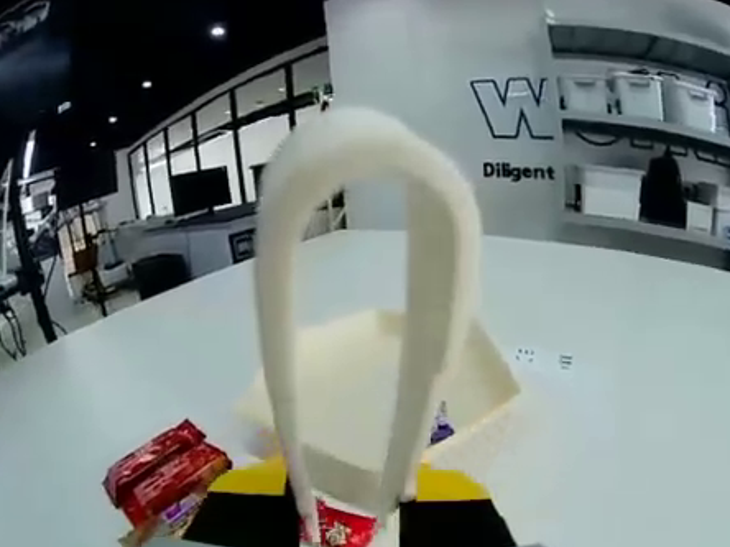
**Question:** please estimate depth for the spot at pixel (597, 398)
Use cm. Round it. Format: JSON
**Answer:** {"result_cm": 24}

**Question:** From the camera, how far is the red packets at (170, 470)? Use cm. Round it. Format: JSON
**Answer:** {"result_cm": 18}

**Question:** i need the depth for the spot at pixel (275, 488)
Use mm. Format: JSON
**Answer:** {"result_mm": 74}

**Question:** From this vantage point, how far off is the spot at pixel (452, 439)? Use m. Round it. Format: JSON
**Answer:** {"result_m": 0.19}

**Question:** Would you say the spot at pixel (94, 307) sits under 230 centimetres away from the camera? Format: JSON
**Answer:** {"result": false}

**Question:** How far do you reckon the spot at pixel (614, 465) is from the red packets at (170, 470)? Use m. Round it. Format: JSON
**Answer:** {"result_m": 0.31}

